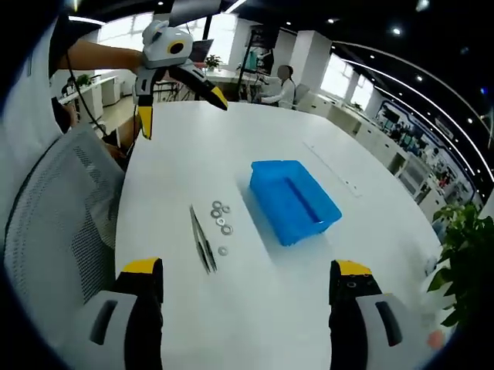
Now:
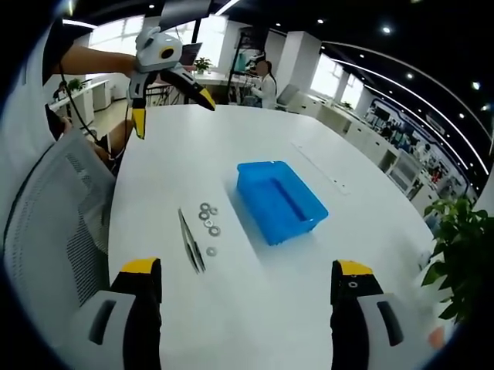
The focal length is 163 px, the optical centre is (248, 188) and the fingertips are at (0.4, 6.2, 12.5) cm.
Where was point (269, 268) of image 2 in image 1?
[281, 269]
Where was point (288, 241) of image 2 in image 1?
[301, 242]
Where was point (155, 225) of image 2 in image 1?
[165, 222]
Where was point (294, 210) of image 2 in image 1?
[307, 210]
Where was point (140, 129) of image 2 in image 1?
[147, 129]
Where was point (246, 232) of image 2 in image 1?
[259, 231]
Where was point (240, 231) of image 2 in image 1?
[253, 231]
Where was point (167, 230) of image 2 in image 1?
[178, 228]
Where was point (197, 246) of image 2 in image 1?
[209, 245]
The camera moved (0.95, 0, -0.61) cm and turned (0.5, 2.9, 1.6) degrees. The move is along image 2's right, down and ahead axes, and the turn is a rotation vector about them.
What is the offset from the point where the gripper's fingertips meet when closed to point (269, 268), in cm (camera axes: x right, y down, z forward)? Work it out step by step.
Match in image 1: (281, 269)
Lens distortion: small
With the camera's turn undone = (281, 269) rotated by (-0.5, -2.9, -1.6) degrees = (275, 269)
Parallax in x = 275 − 269 = 6 px, too small to triangulate
Depth ≈ 22.8 cm
Right of the camera ≈ 3.2 cm
Down from the camera ≈ 12.3 cm
From the fingertips = (right, down, depth) − fingertips = (3.2, 12.3, 22.8) − (0.4, 6.2, 12.5) = (2.8, 6.1, 10.3) cm
Is that point where the fingertips would close? no
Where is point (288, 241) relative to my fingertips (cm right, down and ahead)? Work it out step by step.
Match in image 1: (301, 242)
Lens distortion: small
With the camera's turn undone = (301, 242) rotated by (-0.5, -2.9, -1.6) degrees = (294, 241)
Parallax in x = 294 − 288 = 6 px, too small to triangulate
Depth ≈ 27.3 cm
Right of the camera ≈ 7.0 cm
Down from the camera ≈ 9.5 cm
From the fingertips = (right, down, depth) − fingertips = (7.0, 9.5, 27.3) − (0.4, 6.2, 12.5) = (6.6, 3.3, 14.8) cm
Is that point where the fingertips would close? no
